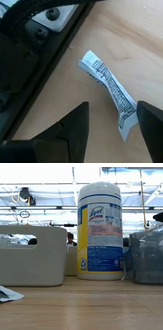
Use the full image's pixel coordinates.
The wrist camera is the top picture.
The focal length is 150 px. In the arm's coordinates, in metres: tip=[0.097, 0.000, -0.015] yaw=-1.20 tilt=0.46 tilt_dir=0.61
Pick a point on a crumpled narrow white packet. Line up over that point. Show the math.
Crumpled narrow white packet: at (120, 98)
Where the gripper would land: (112, 106)
Error right in the picture ≈ 0.006 m
Error up in the picture ≈ 0.006 m
Picture right, in the arm's axes = (cos(yaw), sin(yaw)) = (cos(-1.20), sin(-1.20)) = (0.362, -0.932)
Picture up, in the arm's axes = (-sin(yaw), cos(yaw)) = (0.932, 0.362)
Move = error right * picture right + error up * picture up = 0.006 * (0.362, -0.932) + 0.006 * (0.932, 0.362) = (0.008, -0.003) m
Target = tip + move = (0.097, 0.000) + (0.008, -0.003) = (0.105, -0.003) m
Distance to move = sqrt(0.008^2 + (-0.003)^2) = 0.009 m
Lined up to begin with (within 0.02 m)? 0.009 < 0.02, so yes
